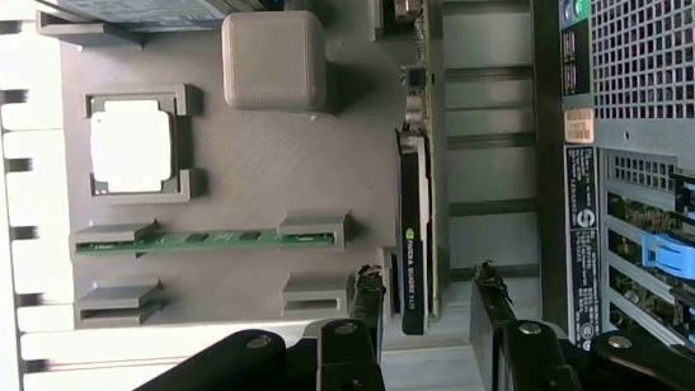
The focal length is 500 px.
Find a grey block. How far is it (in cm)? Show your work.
Pixel: (275, 66)
Edge pixels: (222, 61), (325, 61)
Apparent size = 325 − 222 = 103 px
Physical size ≈ 3.0 cm
Depth = focal length × physical size / apparent size = 500 × 3.0 / 103 = 14.6 cm
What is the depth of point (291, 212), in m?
0.290
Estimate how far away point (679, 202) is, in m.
0.170
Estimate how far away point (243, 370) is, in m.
0.088
